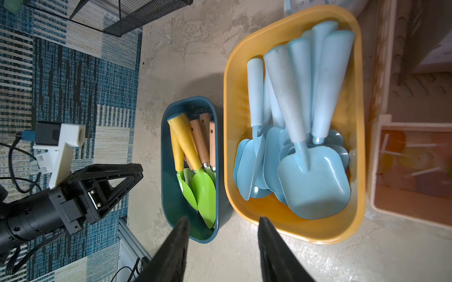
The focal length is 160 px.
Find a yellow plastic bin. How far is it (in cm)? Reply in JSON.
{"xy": [330, 230], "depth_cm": 17.4}
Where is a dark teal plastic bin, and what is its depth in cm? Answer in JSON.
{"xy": [196, 105], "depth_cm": 31.8}
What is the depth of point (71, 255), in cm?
56.2
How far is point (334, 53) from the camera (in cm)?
15.7
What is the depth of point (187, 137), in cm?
28.3
